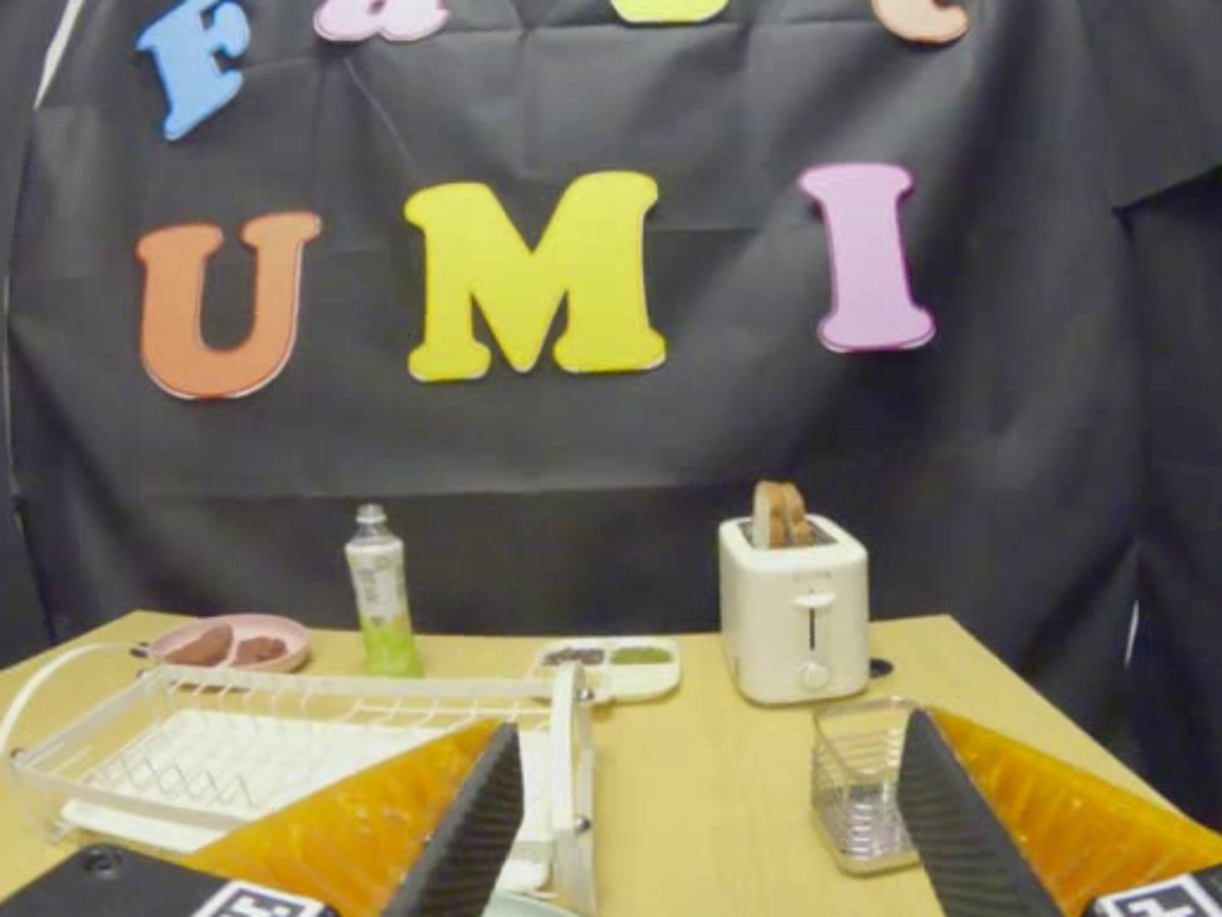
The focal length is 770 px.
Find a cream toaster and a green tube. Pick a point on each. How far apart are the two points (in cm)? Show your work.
Cream toaster: pixel (794, 608), depth: about 67.6 cm
Green tube: pixel (382, 594), depth: about 73.2 cm
Offset across the image: about 41.9 cm
Depth offset = 73.2 - 67.6 = 5.6 cm
Straight-line distance = sqrt(offset across the image^2 + depth offset^2) = sqrt(41.9^2 + 5.6^2) = 42.3 cm
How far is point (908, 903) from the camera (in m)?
0.356
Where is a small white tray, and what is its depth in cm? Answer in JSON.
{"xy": [613, 668], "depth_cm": 76.1}
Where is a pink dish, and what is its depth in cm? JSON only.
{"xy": [251, 644], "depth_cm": 74.7}
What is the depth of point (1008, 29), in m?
1.023
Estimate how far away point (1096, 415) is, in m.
1.019
